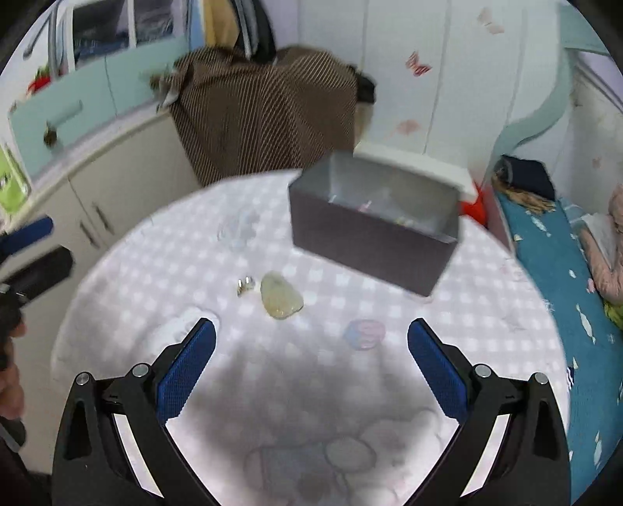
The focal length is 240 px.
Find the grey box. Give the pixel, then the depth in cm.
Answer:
(370, 237), 18.3 cm

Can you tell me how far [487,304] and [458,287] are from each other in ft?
0.119

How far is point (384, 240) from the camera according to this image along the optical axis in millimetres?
177

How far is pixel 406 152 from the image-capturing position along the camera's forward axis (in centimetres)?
114.3

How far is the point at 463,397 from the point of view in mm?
55

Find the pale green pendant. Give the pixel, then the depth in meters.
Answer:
(280, 295), 0.199 meters

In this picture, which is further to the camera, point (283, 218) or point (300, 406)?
point (283, 218)

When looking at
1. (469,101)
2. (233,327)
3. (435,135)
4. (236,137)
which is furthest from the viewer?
(435,135)

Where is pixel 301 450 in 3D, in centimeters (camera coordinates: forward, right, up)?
(11.7, -0.7, -12.8)

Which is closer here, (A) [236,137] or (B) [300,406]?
(B) [300,406]

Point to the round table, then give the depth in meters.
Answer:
(486,295), 0.192 meters

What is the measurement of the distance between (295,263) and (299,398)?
0.122m

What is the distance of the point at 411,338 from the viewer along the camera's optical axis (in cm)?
10.4

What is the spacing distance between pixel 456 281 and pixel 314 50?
3.468 feet

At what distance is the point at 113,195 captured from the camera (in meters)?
0.548

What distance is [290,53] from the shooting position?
0.834 m

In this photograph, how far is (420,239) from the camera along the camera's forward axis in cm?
16.0

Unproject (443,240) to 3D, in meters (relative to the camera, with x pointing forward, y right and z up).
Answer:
(0.151, 0.093, 0.009)

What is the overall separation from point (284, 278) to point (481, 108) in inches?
50.83

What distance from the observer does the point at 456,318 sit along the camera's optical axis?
17.9 centimetres
